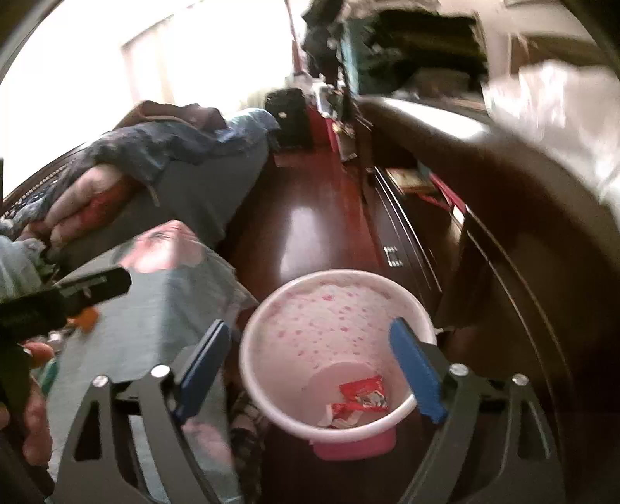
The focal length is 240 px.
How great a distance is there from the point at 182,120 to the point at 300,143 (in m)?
1.988

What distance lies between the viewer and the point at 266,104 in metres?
2.249

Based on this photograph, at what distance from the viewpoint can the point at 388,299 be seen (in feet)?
1.004

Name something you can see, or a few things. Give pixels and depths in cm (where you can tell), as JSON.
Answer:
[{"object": "pink-speckled white wastebasket", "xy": [329, 287], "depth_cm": 33.9}, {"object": "dark wood floor", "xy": [310, 216], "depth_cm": 138.2}, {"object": "dark dresser", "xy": [522, 252]}]

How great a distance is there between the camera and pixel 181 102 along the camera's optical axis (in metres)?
2.318

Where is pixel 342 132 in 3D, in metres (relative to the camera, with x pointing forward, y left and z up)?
(1.758, -0.257, 1.028)

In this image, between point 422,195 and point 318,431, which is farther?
point 422,195

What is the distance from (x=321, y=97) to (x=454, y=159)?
7.169 ft

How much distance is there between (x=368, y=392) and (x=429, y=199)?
499 mm

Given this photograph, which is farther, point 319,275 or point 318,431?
point 319,275

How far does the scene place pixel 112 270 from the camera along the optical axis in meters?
0.108

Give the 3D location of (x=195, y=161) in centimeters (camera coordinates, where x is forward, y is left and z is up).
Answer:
(78.7, 44.7, 36.8)

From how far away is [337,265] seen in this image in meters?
1.033

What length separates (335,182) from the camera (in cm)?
171.9

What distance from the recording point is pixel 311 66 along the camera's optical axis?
3.943 ft

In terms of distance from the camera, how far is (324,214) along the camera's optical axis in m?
1.383

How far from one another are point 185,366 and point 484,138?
0.868 feet

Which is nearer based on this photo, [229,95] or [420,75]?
[420,75]
